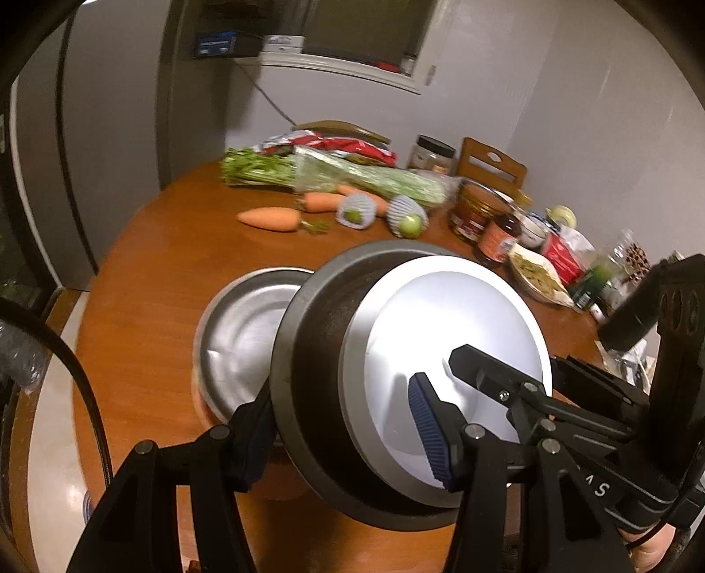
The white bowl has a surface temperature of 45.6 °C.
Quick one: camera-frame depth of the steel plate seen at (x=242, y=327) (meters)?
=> The steel plate seen at (x=242, y=327) lies at roughly 0.204 meters from the camera.
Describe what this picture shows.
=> Black grippers reach over a round wooden table with a white bowl, metal dishes, vegetables, jars and bottles, in a room with pale walls.
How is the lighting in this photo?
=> The scene is lit by indoor light, bright enough to see the items on the table clearly.
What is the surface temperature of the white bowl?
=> 45.6 °C
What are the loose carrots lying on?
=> The carrots are lying on the wooden table.
